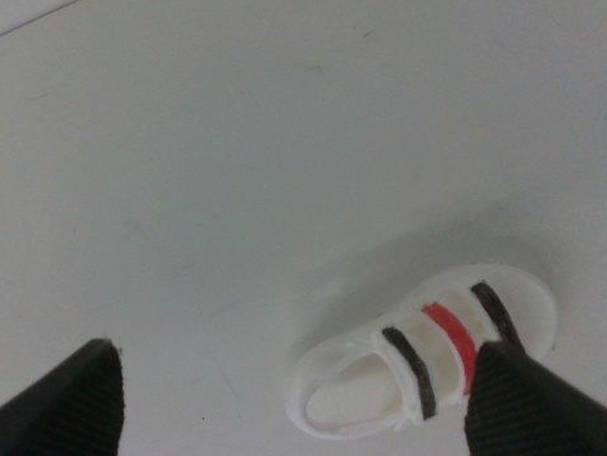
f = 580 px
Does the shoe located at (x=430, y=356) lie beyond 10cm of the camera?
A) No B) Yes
B
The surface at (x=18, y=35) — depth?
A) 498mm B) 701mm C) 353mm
C
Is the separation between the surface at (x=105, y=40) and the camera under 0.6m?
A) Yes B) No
A
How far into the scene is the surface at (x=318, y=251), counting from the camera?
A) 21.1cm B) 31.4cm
B
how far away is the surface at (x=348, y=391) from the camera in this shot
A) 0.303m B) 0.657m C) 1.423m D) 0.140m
A
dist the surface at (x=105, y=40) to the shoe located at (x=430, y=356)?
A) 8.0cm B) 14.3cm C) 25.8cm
C
